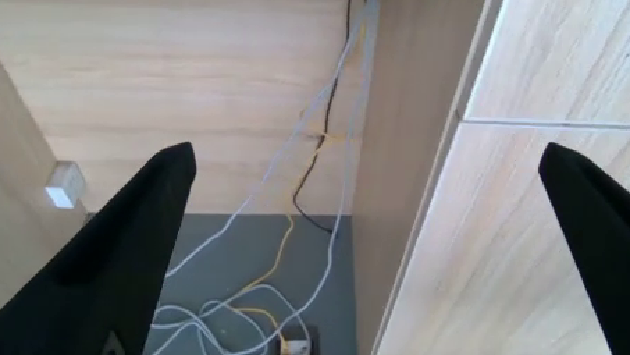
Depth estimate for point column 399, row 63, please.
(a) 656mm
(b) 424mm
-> a
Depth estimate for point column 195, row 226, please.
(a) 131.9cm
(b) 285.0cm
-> a
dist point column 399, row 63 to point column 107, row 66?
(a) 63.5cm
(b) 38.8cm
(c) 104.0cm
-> a
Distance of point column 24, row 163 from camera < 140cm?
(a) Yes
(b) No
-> a
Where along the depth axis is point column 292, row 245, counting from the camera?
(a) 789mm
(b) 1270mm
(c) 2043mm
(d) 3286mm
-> b
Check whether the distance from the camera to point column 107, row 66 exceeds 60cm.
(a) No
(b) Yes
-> b
